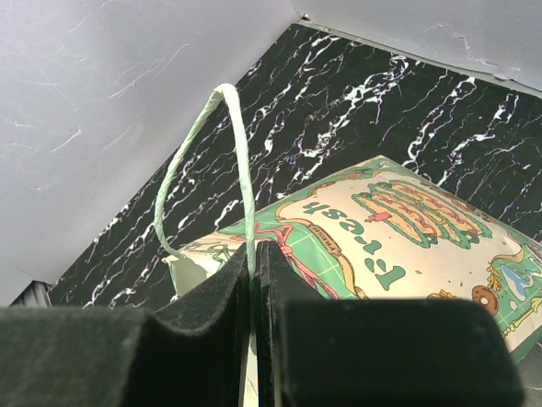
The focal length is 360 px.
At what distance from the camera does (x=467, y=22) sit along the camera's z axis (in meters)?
0.45

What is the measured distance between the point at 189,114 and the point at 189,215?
8.78 inches

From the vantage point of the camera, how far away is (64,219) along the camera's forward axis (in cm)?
66.9

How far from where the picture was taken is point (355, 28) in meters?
0.61

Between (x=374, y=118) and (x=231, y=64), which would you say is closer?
(x=374, y=118)

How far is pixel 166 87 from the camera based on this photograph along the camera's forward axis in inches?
25.68

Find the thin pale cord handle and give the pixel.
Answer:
[241,145]

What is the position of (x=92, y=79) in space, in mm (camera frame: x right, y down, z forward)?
(-283, -196, 576)

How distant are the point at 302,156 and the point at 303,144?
2.2 cm

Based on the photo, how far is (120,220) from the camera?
676 mm

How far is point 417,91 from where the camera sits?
506 mm

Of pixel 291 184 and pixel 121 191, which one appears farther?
pixel 121 191

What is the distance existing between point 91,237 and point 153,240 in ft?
0.54

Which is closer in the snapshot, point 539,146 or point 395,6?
point 539,146

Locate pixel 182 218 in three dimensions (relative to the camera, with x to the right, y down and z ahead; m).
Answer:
(-0.146, 0.025, 0.602)

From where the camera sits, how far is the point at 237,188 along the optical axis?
1.892 feet

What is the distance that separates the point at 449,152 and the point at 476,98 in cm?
8.7

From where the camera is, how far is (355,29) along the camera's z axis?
614mm
